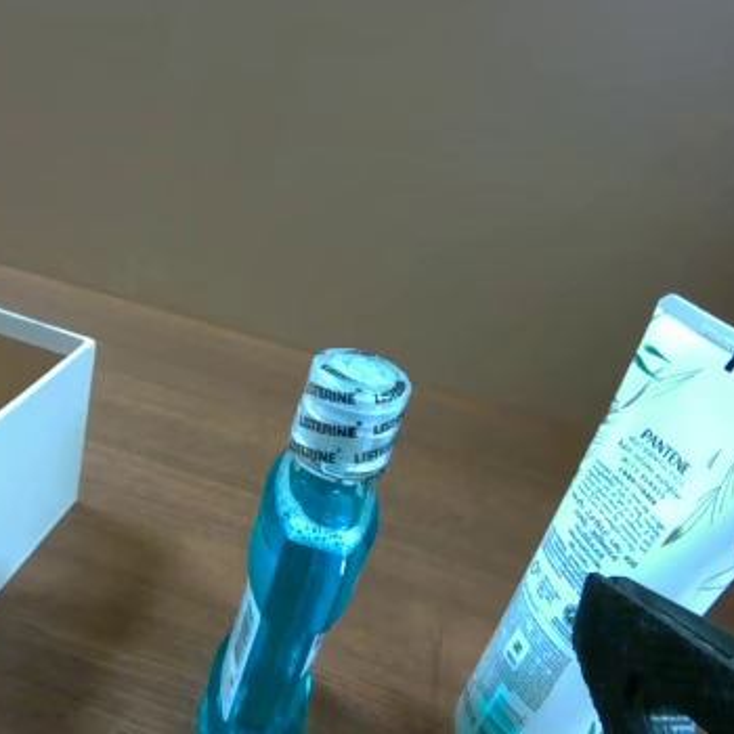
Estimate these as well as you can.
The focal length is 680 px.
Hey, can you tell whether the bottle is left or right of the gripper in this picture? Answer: right
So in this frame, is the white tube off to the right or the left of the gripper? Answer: right
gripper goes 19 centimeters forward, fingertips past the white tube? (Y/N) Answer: Y
